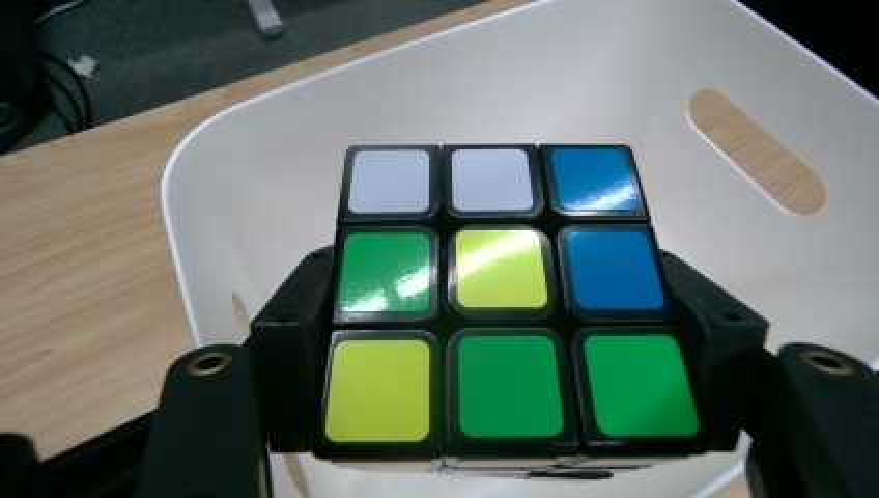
Before I do anything, I need to know how wide the puzzle cube at (502, 299) is. [cm] Round it. Leave out the unit. 6
Give me the depth of the puzzle cube at (502, 299). [cm] Round it. Leave out the unit. 8
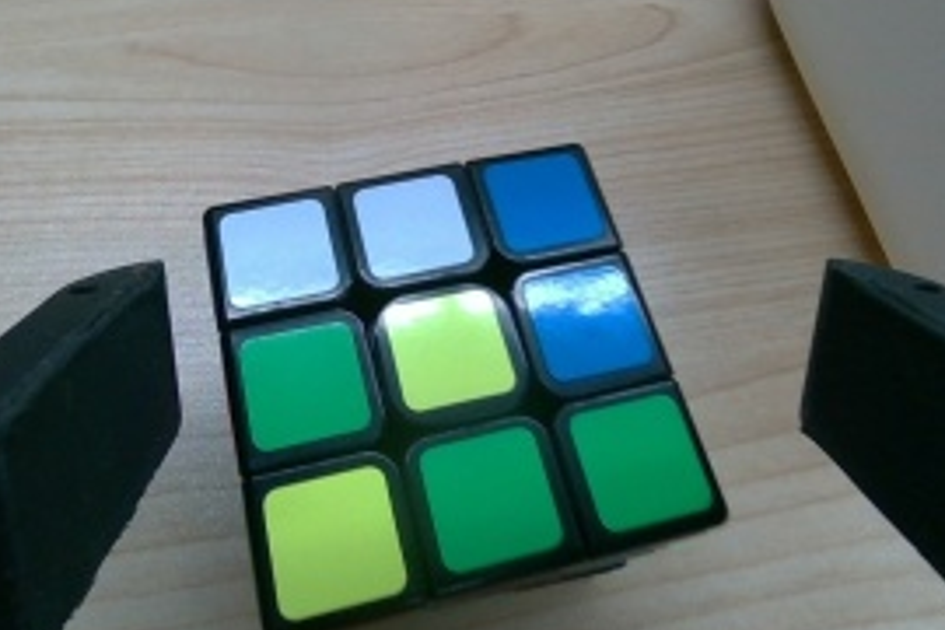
Give me the depth of the puzzle cube at (463, 383). [cm] Round it. Leave out the unit. 9
